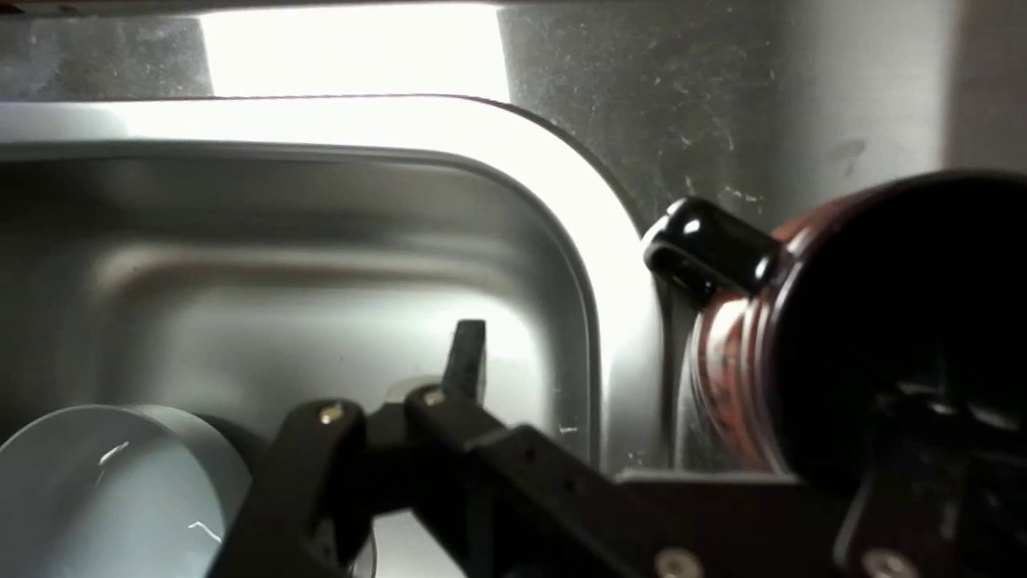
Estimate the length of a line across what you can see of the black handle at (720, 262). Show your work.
True size ≈ 3.1 cm
Edges: (655, 224), (761, 287)
Size in pixels = sqrt((761 - 655)^2 + (287 - 224)^2) = 123 px
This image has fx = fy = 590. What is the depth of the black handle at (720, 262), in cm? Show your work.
Depth = focal length * true size / size in pixels = 590 * 3.1 / 123 = 14.9 cm
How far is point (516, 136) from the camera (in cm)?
24.8
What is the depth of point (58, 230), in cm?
39.5
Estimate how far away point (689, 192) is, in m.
0.24
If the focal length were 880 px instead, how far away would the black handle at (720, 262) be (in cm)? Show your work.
Depth = focal length * true size / size in pixels = 880 * 3.1 / 123 = 22.2 cm
